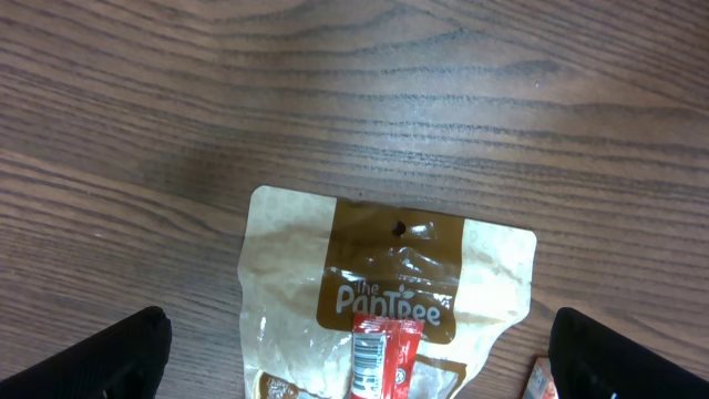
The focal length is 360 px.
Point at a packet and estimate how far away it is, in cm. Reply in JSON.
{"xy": [343, 258], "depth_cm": 18.0}
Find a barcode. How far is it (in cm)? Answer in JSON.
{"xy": [368, 343], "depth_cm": 17.2}
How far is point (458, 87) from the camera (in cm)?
18.2
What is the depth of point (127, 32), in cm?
16.8
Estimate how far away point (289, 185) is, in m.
0.187
